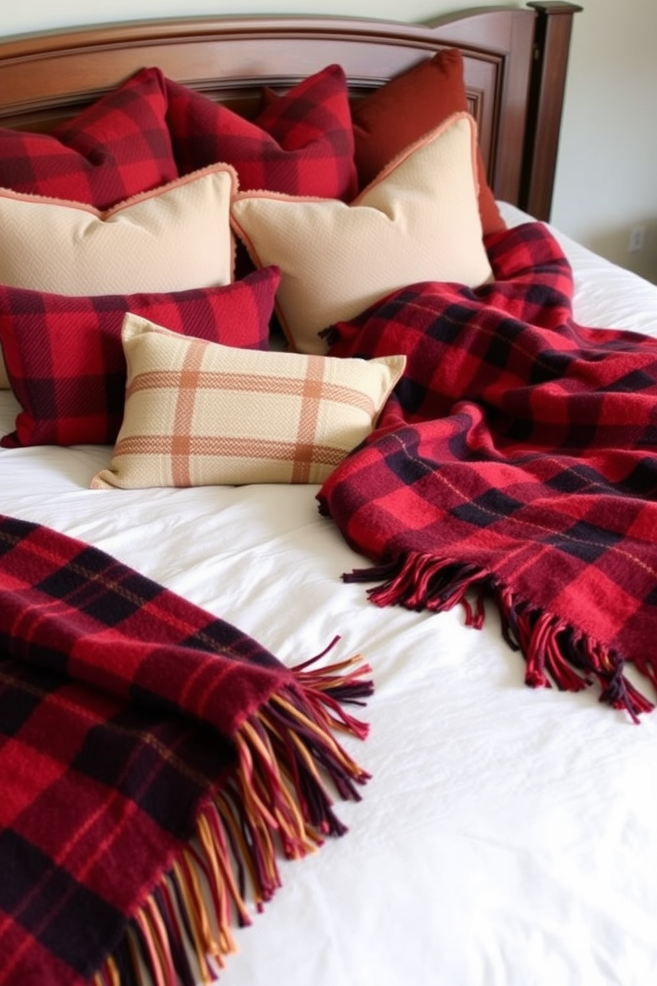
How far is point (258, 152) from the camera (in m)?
1.72
